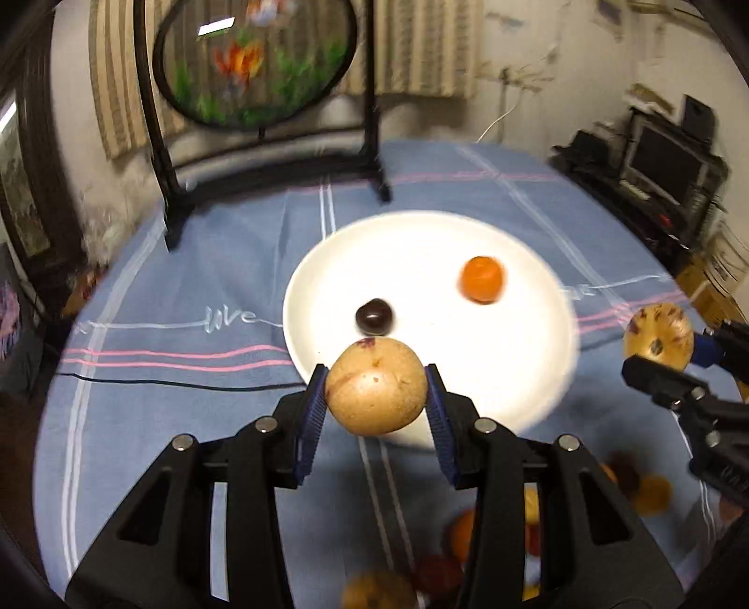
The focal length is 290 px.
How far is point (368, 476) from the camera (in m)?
0.164
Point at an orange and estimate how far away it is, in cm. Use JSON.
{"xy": [482, 278], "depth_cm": 24.8}
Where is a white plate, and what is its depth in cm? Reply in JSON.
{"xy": [508, 354], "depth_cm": 22.6}
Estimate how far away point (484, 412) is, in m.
0.190
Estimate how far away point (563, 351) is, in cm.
19.8
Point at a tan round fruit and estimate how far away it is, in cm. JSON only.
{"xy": [375, 385], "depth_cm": 9.8}
